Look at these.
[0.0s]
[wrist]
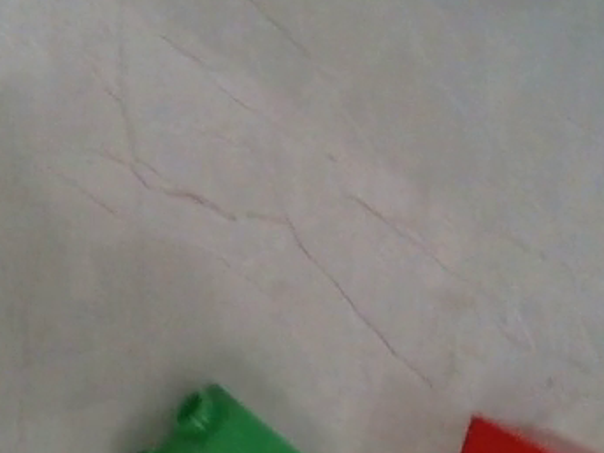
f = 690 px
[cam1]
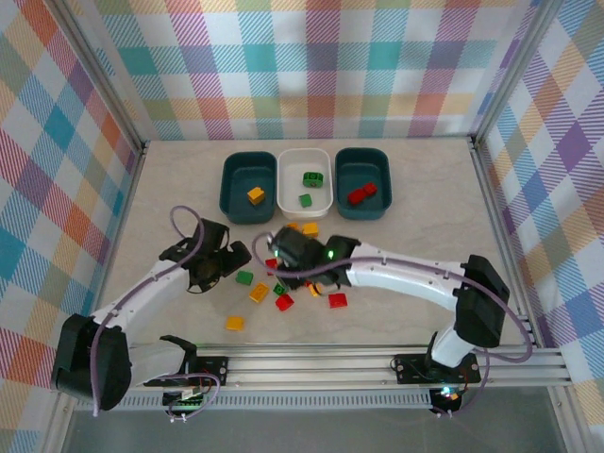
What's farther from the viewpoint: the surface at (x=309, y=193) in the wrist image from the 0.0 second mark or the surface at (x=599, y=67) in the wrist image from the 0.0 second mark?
surface at (x=599, y=67) in the wrist image from the 0.0 second mark
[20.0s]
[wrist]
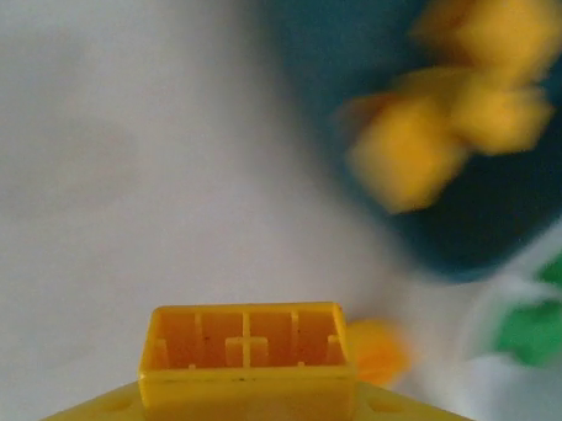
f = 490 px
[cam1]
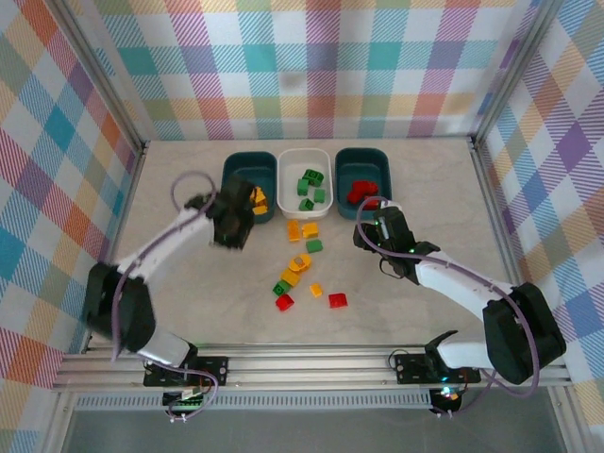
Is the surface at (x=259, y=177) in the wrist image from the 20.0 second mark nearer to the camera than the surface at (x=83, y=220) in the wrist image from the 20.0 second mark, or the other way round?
surface at (x=83, y=220) in the wrist image from the 20.0 second mark
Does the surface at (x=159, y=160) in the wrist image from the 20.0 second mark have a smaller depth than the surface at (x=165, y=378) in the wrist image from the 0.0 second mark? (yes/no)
no
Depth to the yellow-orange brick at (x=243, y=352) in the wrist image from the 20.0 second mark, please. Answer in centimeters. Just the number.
7.5
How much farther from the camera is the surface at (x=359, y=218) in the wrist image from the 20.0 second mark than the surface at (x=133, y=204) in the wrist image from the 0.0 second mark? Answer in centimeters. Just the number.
10.3
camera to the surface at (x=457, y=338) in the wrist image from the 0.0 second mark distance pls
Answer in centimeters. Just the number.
17.9
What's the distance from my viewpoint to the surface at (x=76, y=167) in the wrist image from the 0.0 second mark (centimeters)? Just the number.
13.1
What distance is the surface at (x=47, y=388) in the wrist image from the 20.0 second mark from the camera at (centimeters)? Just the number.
19.4
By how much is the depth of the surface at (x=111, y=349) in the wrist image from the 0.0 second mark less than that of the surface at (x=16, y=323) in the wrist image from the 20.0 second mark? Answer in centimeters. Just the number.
4.3
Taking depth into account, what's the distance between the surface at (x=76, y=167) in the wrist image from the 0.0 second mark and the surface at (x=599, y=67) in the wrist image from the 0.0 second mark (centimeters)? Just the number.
13.5
